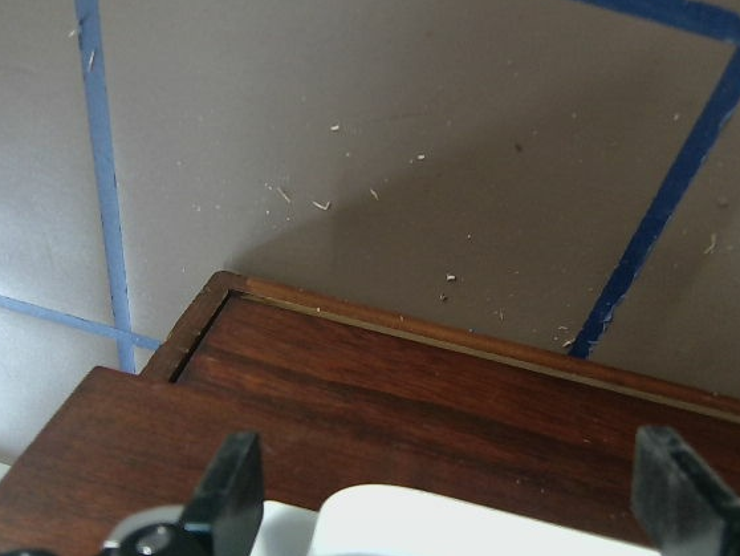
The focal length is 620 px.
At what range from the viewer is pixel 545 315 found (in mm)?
285

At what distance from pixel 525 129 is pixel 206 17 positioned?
129 millimetres

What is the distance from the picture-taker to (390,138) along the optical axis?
25.1 centimetres

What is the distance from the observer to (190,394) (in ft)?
0.808

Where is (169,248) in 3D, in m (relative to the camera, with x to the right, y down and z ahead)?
(-0.100, -0.015, 0.316)

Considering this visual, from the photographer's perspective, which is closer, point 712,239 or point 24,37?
point 712,239

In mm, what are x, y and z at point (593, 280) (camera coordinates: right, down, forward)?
(98, 1, 268)

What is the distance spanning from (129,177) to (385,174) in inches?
4.83

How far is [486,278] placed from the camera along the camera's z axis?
281 mm

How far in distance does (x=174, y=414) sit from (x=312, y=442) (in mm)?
53

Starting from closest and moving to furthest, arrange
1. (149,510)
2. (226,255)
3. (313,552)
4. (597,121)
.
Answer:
(313,552) → (149,510) → (597,121) → (226,255)

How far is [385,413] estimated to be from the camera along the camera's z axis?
25.6cm

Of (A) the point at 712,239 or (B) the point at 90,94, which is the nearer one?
(A) the point at 712,239

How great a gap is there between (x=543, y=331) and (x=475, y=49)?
0.135 metres

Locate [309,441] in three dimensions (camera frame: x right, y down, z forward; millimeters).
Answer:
(-23, 63, 239)

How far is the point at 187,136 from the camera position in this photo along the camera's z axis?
273 millimetres

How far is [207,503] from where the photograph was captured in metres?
0.113

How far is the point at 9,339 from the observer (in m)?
0.392

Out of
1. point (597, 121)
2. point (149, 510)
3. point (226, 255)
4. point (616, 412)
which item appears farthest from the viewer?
point (226, 255)

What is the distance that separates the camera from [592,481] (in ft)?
0.794

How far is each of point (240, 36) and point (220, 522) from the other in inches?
7.38

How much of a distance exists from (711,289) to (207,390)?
0.215 m

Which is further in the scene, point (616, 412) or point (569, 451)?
point (616, 412)
